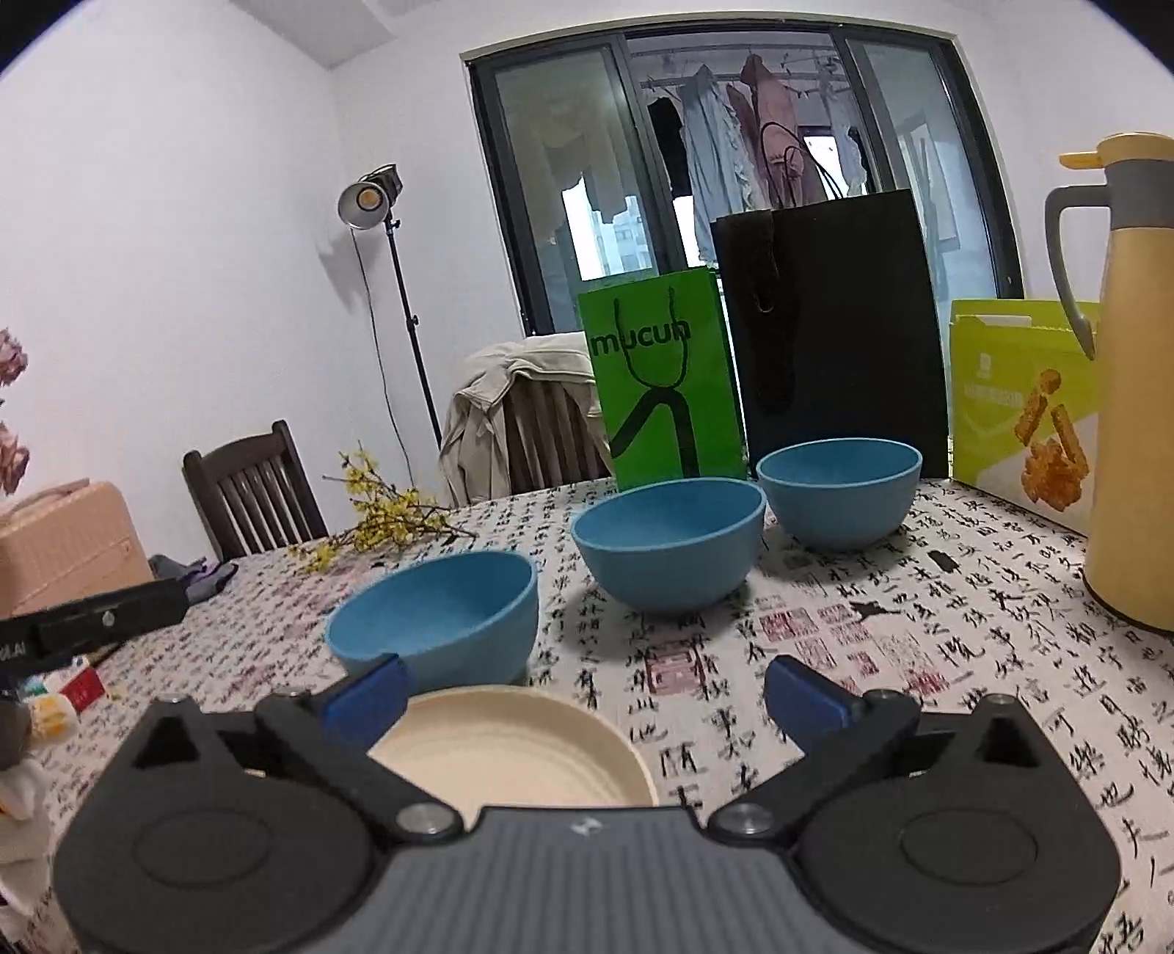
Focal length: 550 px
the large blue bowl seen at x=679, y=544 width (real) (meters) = 0.13
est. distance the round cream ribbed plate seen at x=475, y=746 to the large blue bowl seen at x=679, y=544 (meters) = 0.18
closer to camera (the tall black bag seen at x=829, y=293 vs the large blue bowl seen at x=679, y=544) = large blue bowl
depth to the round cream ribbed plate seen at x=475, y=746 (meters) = 0.28
